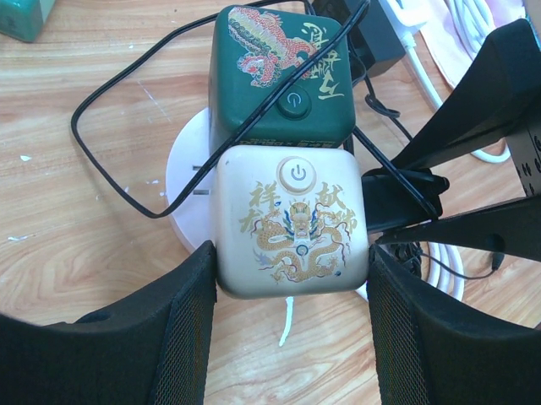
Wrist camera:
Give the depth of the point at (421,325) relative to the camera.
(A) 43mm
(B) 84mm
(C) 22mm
B

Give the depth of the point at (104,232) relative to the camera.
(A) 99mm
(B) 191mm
B

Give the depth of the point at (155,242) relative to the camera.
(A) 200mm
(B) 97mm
A

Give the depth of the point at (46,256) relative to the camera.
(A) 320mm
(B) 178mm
B

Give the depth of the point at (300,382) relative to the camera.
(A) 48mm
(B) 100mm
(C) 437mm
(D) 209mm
D

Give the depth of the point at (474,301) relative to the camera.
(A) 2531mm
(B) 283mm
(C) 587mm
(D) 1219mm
B

